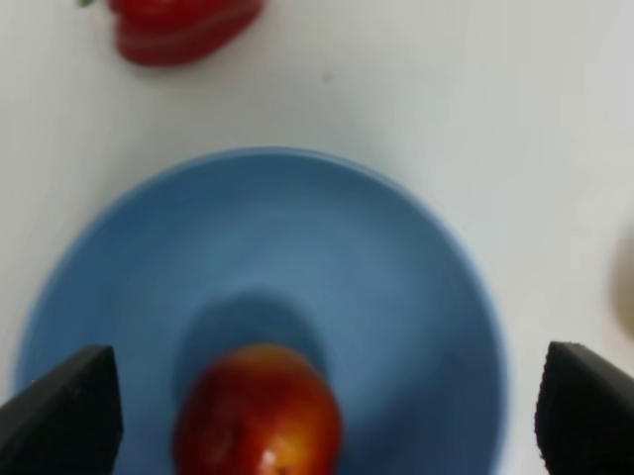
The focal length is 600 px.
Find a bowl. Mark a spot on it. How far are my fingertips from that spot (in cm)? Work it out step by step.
Where the fingertips would meet: at (331, 388), depth ≈ 12.0 cm
Bowl: at (417, 266), depth ≈ 28.1 cm
Forward = object depth − fingertip depth = 28.1 − 12.0 = 16.1 cm
Right of the fingertips ≈ 4.3 cm
Down from the fingertips ≈ -1.7 cm
Distance = √(forward² + right² + down²) = √(16.1² + 4.3² + (-1.7)²) = 16.8 cm
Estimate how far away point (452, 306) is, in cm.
26.6
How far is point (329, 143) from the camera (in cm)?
33.7
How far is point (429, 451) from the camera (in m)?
0.27
